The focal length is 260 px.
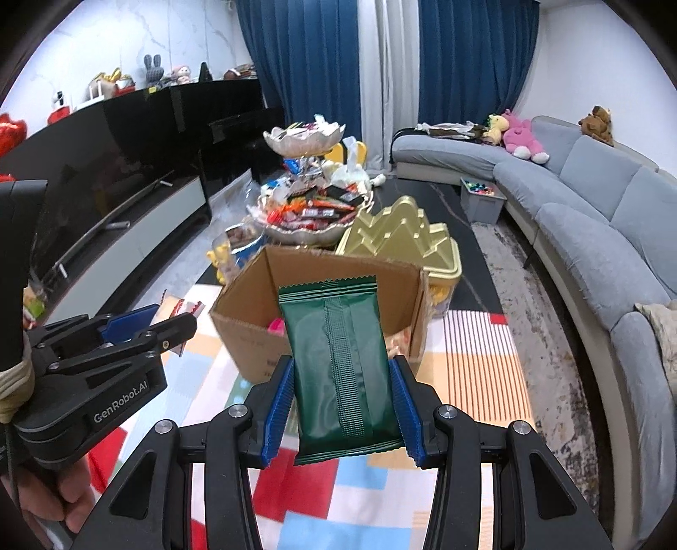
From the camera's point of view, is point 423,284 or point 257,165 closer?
point 423,284

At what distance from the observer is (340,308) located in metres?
0.132

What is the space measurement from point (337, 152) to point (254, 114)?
115.3 centimetres

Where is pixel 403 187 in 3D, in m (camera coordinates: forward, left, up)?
(0.921, -0.235, 0.397)

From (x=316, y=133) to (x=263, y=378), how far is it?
0.485m

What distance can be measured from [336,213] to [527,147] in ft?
6.683

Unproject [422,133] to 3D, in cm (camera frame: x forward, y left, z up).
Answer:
(175.7, -65.1, 127.5)

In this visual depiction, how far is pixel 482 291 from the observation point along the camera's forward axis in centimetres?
49.5

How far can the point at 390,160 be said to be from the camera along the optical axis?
1828mm

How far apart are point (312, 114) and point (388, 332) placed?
8.223 feet

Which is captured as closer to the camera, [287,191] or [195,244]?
[287,191]

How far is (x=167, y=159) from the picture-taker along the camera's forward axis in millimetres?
1393

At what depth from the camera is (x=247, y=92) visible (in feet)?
6.191

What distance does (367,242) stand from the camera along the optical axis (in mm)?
405

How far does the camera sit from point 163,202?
1.190 m

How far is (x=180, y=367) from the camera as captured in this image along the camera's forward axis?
15.24 inches
